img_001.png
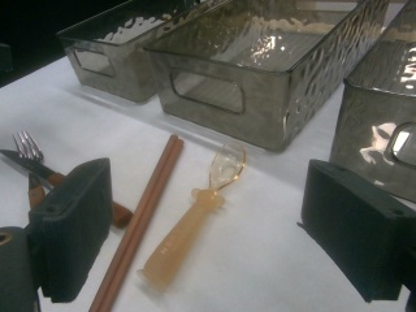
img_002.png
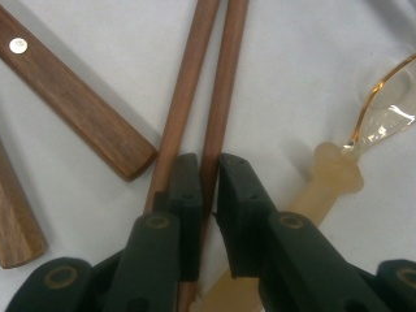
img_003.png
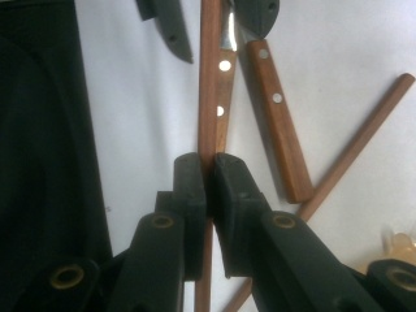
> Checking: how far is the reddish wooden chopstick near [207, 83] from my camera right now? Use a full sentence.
The depth of the reddish wooden chopstick near [207, 83] is 9.1 cm.
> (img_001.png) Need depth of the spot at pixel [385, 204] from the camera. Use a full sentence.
The range from the camera to the spot at pixel [385, 204] is 7.3 cm.
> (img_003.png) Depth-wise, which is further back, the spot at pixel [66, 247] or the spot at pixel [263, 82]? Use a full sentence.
Of the pair the spot at pixel [66, 247] and the spot at pixel [263, 82], the one farther out is the spot at pixel [66, 247].
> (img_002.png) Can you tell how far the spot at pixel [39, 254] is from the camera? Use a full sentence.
The estimated depth of the spot at pixel [39, 254] from the camera is 10.2 cm.
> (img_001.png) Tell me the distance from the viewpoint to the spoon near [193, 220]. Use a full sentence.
Measured from the camera, the spoon near [193, 220] is 19.5 cm away.
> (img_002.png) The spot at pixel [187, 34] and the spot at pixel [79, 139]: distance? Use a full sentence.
The actual distance between the spot at pixel [187, 34] and the spot at pixel [79, 139] is close to 5.9 cm.
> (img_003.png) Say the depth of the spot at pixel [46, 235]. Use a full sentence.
The distance from the camera to the spot at pixel [46, 235] is 19.1 cm.
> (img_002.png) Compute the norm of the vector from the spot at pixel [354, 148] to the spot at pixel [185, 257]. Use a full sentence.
The 3D distance between the spot at pixel [354, 148] and the spot at pixel [185, 257] comes to 7.9 cm.
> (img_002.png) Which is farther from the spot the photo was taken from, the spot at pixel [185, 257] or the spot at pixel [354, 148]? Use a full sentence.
Between the spot at pixel [185, 257] and the spot at pixel [354, 148], the one lying at greater depth is the spot at pixel [354, 148].
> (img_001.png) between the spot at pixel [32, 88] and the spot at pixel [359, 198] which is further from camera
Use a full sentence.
Of the spot at pixel [32, 88] and the spot at pixel [359, 198], the more remote from the camera is the spot at pixel [32, 88].
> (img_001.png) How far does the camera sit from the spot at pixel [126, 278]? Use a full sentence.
The distance from the camera to the spot at pixel [126, 278] comes out to 18.1 cm.
